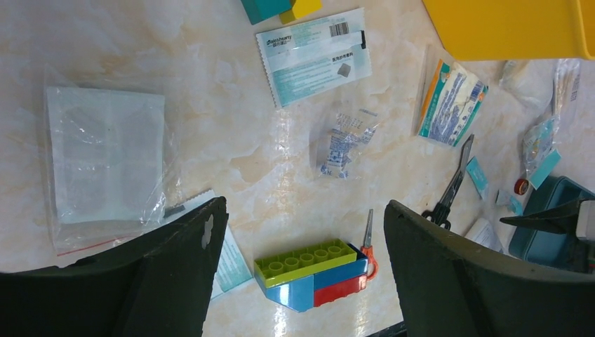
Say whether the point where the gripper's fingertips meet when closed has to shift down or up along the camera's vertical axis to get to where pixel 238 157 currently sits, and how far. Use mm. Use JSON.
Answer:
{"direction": "up", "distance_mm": 28}

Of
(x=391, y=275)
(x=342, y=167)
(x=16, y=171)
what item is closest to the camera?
(x=16, y=171)

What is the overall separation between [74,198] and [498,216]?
1.755 ft

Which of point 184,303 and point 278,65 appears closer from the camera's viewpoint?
point 184,303

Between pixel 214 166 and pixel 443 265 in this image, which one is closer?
pixel 443 265

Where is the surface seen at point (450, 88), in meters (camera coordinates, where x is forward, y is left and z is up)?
(0.334, -0.163, 0.088)

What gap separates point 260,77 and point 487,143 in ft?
1.087

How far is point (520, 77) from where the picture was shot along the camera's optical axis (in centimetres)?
36.1

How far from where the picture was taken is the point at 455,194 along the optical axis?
0.397 metres

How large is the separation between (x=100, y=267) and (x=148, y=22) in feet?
0.618

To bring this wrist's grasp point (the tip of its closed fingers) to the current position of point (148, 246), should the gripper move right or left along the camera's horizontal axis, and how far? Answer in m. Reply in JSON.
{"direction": "left", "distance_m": 0.044}

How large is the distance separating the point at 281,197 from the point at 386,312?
9.46 inches

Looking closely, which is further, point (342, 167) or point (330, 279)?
point (330, 279)

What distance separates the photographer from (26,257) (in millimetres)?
201

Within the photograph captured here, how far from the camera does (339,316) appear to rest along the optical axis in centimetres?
35.9

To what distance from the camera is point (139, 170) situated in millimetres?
214

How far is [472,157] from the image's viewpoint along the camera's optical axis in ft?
1.312

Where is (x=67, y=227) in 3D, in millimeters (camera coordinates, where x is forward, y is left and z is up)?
(208, 163, -41)

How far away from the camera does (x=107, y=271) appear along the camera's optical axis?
62 mm

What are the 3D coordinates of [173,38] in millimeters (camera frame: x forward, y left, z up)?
(209, 90, 90)

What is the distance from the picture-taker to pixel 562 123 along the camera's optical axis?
1.592 ft

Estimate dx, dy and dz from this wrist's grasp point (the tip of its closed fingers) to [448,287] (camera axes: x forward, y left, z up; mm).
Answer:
(-67, -40, -13)

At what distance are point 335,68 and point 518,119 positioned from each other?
0.322m

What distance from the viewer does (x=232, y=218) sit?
263 mm

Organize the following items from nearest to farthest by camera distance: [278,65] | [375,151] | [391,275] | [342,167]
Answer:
[278,65], [342,167], [375,151], [391,275]

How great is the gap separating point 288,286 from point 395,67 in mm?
236

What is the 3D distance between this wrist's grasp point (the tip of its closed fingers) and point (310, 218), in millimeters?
157
